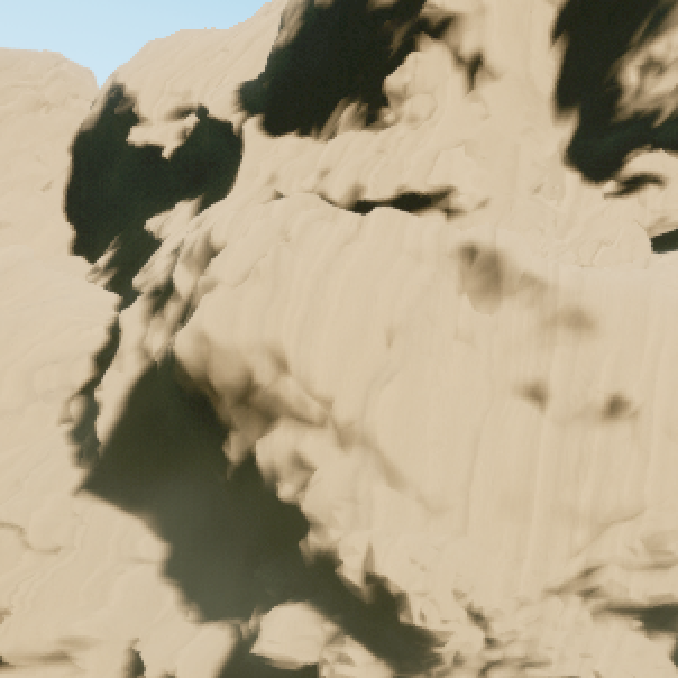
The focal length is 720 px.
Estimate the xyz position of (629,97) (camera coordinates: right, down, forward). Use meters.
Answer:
(13.13, -10.92, 29.65)

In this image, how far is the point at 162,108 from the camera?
42495mm

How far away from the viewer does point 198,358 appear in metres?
24.6

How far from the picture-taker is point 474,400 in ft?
77.0

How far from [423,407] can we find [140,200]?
29.6 m

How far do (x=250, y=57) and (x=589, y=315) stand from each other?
28290 mm

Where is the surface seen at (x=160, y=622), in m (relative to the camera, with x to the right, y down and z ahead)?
(-5.59, 9.18, 27.91)

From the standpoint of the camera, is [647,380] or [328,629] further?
[328,629]

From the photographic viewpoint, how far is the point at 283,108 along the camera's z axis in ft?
104

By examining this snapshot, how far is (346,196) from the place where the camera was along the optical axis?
25.7 metres

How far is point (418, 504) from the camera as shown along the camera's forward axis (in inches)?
912

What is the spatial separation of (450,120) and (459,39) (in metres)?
3.12

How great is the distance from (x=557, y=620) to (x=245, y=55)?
33.9 metres

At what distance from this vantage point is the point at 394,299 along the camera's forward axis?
903 inches

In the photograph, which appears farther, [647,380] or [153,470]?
[153,470]

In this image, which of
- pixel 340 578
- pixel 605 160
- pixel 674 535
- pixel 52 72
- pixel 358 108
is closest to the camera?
pixel 674 535

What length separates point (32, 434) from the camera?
3354cm

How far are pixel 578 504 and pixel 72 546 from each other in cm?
1774

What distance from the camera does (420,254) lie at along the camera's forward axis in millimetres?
23280

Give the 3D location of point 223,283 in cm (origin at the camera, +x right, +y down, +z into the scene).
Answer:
(-356, -197, 2453)

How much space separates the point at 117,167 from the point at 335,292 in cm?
2773

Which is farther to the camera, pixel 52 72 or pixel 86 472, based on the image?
pixel 52 72

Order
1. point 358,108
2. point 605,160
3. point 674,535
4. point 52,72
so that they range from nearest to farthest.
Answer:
point 674,535 < point 358,108 < point 605,160 < point 52,72
